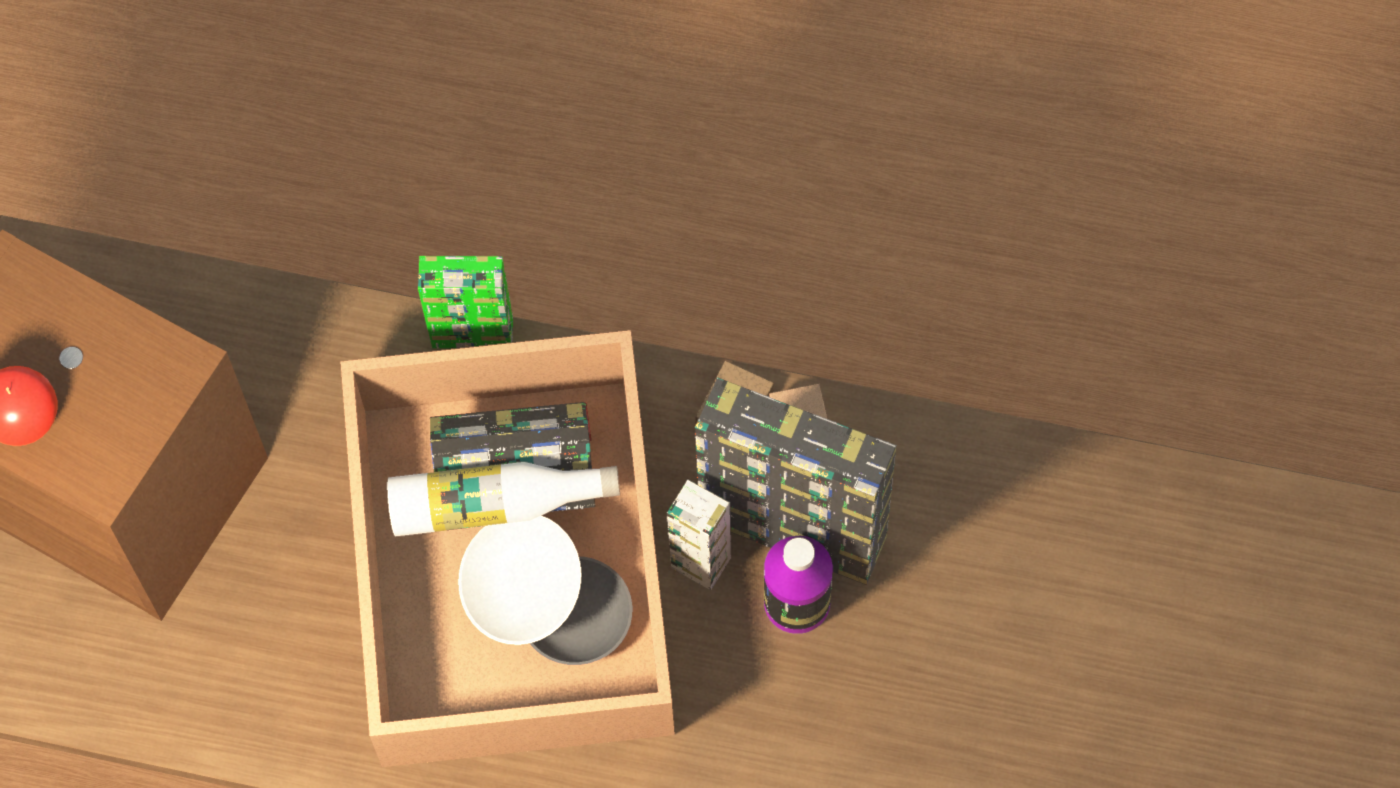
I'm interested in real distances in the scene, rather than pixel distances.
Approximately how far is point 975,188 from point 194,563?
140.6 centimetres

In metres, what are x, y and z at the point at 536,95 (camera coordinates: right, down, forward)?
(-0.219, -0.401, 4.656)

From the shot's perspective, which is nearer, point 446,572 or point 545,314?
point 446,572

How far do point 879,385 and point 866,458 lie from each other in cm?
115.3

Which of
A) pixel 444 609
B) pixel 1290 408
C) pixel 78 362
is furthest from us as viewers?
pixel 1290 408

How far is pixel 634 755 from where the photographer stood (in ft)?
11.612

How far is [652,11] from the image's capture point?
4699 mm

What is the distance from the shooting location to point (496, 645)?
3.580 metres

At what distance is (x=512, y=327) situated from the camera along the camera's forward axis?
370.5cm

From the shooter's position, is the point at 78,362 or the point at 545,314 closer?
the point at 78,362

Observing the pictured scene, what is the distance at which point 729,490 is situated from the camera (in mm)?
3499

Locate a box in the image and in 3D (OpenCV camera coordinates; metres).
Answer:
[699, 534], at (-0.001, 0.140, 3.448)

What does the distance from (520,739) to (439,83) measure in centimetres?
140.6

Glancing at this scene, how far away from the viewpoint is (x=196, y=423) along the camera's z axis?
11.145ft

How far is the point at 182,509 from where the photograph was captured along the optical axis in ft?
11.435

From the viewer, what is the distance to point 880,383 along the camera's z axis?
4.501m

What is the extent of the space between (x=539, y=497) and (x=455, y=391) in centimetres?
21.2

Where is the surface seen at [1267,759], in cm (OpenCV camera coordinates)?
(57.7, 37.1, 352.7)
